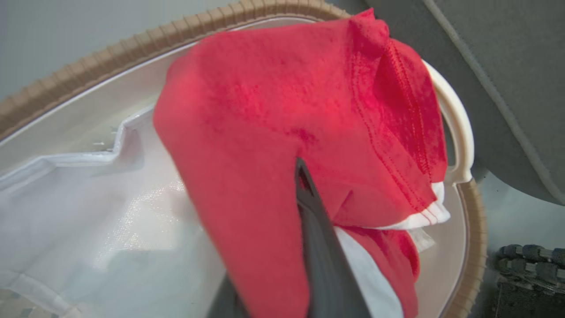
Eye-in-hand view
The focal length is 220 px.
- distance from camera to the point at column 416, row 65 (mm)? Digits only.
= 123
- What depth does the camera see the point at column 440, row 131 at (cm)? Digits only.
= 13.2
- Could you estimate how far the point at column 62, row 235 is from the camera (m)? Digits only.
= 0.132
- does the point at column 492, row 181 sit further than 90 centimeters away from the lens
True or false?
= False.
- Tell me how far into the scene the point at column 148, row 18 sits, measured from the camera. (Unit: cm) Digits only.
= 25.7
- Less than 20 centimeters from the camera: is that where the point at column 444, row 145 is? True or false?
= True.
